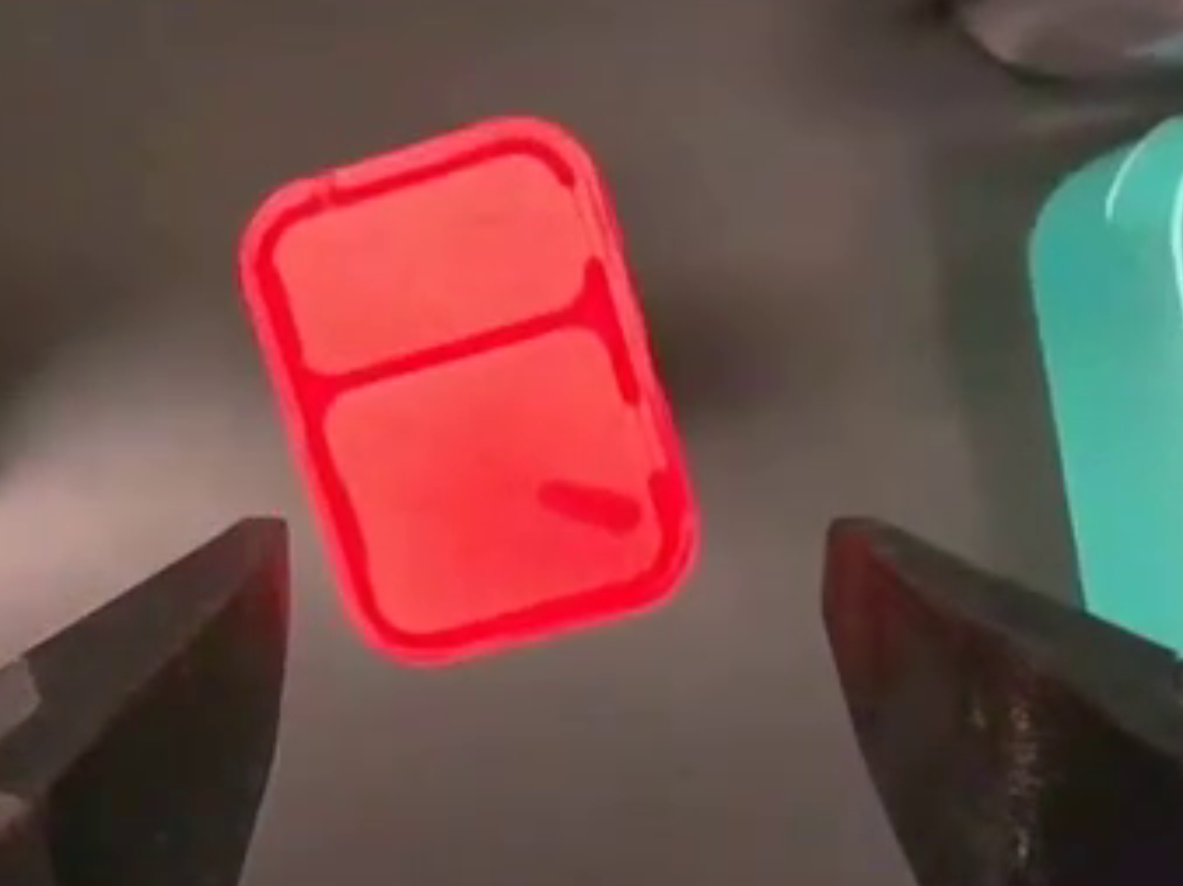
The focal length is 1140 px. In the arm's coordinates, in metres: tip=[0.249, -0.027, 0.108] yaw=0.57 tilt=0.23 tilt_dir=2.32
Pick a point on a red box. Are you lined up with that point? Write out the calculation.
Red box: at (467, 390)
Spot straight below the gripper: (550, 480)
Offset right in the picture ≈ -0.010 m
Offset up in the picture ≈ 0.011 m
Picture right, in the arm's axes = (cos(yaw), sin(yaw)) = (cos(0.57), sin(0.57)) = (0.842, 0.540)
Picture up, in the arm's axes = (-sin(yaw), cos(yaw)) = (-0.540, 0.842)
Move = offset right · picture right + offset up · picture up = -0.010 · (0.842, 0.540) + 0.011 · (-0.540, 0.842) = (-0.014, 0.004) m
Target = tip + move = (0.249, -0.027) + (-0.014, 0.004) = (0.235, -0.023) m
Length of the move = √((-0.014)² + 0.004²) = 0.015 m
Lined up (within 0.02 m)? 0.015 < 0.02, so yes
